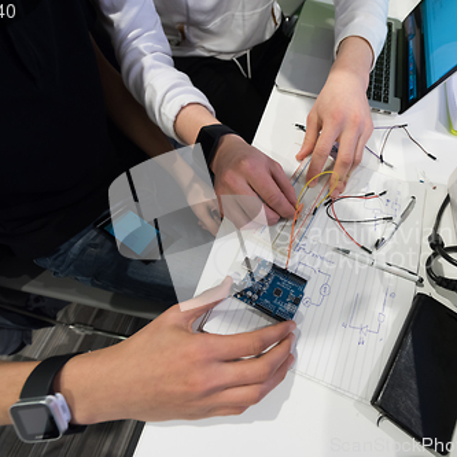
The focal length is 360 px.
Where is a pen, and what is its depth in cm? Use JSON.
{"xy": [382, 266], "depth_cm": 43.0}
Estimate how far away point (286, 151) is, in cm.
51.0
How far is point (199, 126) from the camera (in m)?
0.478
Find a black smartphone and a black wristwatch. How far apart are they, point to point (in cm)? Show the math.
Black smartphone: at (428, 373), depth ≈ 36.0 cm
Black wristwatch: at (43, 405), depth ≈ 32.7 cm
Gap in the image plane ≈ 36.6 cm
Depth gap = 36.0 - 32.7 = 3.3 cm
Straight-line distance = √(gap in the image plane² + depth gap²) = √(36.6² + 3.3²) = 36.7 cm
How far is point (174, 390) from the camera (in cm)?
32.4
